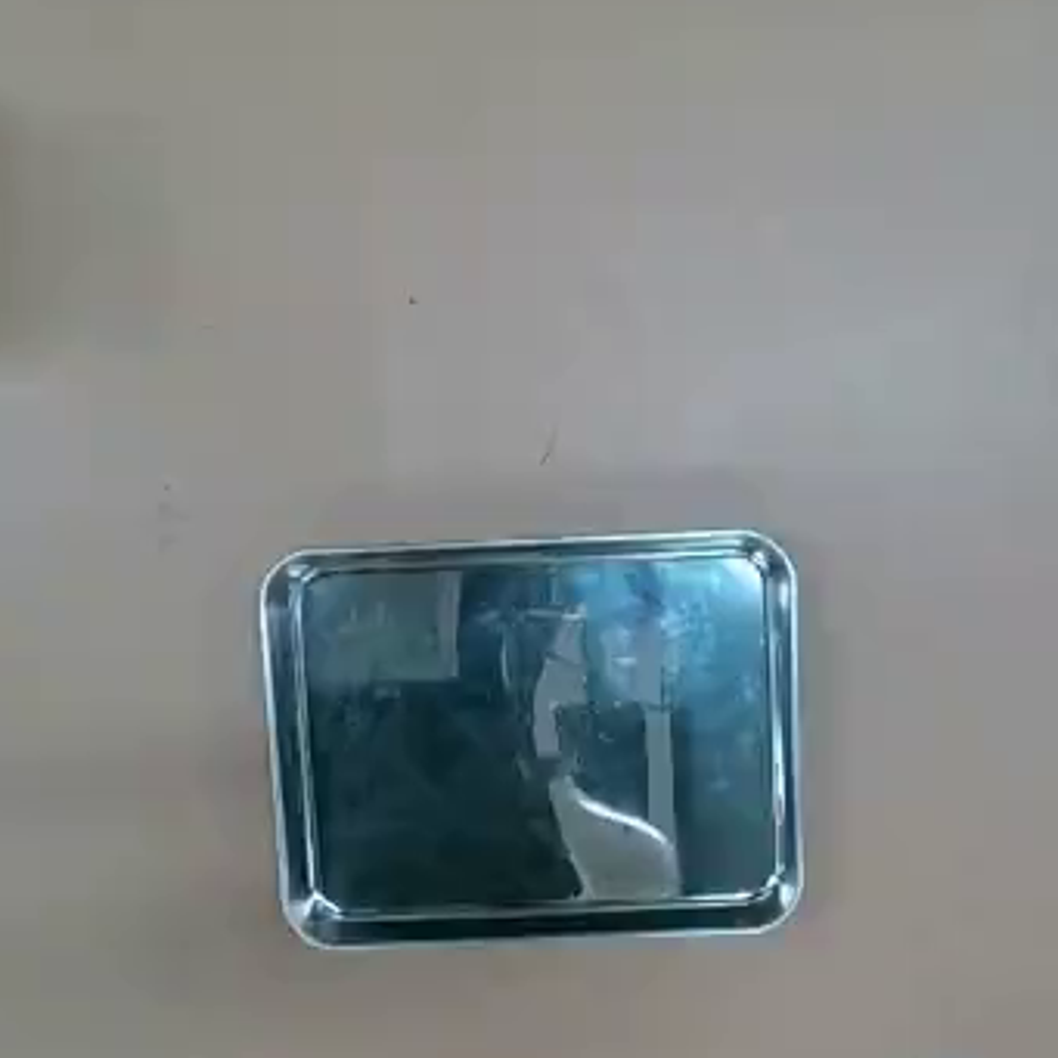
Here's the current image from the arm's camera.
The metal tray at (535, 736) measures 27 cm across.
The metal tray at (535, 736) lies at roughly 62 cm from the camera.
